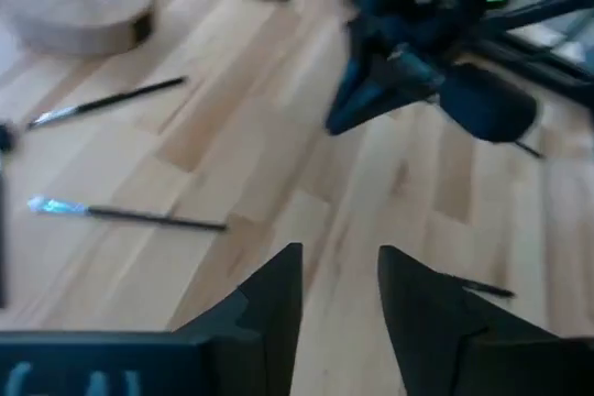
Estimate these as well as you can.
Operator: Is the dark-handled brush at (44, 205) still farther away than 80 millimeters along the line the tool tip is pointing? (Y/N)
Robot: Y
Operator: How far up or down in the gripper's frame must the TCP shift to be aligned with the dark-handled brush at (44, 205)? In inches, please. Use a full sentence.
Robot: The up/down move of the end effector in its own frame that lines it up with the dark-handled brush at (44, 205) is 1.5 inches down.
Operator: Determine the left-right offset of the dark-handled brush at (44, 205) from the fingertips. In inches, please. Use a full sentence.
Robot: Centering the tool tip on the dark-handled brush at (44, 205) calls for a sideways translation of 8.5 inches to the left.
